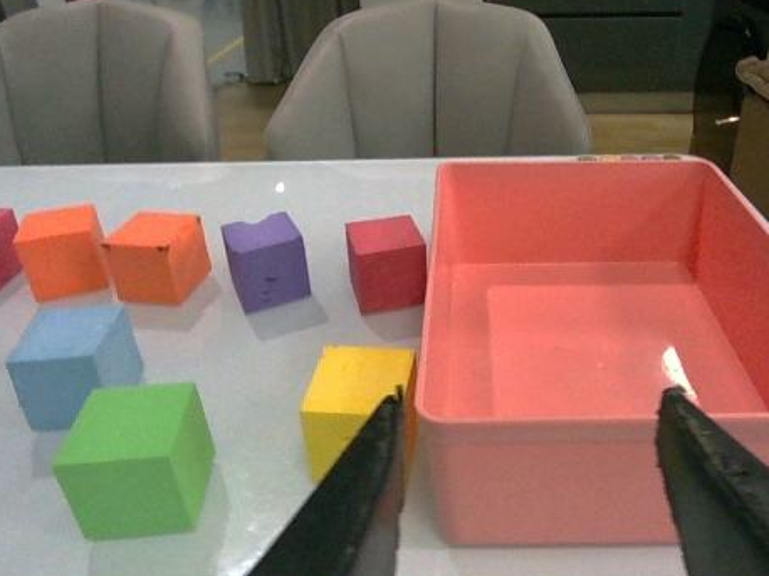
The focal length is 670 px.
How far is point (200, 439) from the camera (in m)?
0.414
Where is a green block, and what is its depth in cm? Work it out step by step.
Pixel: (131, 467)
Endpoints: (52, 467), (213, 456)
Apparent size = √((213 - 52)² + (467 - 456)²) = 161 px
True size ≈ 9.4 cm
Depth = focal length × true size / apparent size = 670 × 9.4 / 161 = 39.1 cm
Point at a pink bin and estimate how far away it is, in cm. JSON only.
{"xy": [590, 282], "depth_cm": 61.8}
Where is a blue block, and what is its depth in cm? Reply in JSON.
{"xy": [74, 350], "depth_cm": 43.8}
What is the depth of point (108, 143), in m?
1.102
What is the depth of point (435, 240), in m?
0.492
